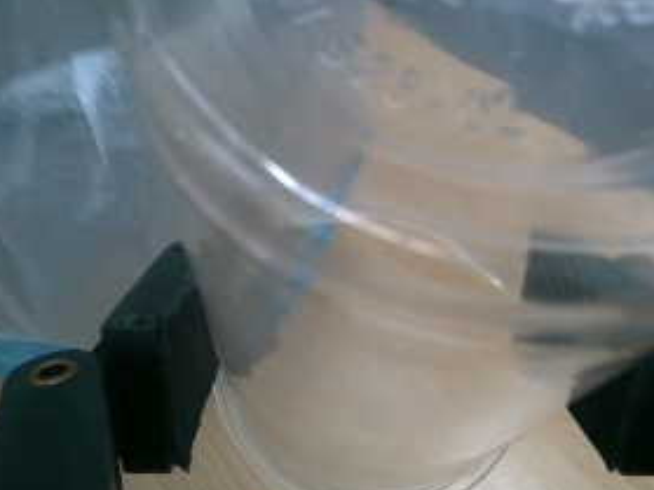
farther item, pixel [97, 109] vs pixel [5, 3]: pixel [5, 3]
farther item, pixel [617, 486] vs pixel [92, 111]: pixel [617, 486]
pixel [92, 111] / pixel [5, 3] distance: 22.9 centimetres
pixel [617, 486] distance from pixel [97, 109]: 35.4 centimetres
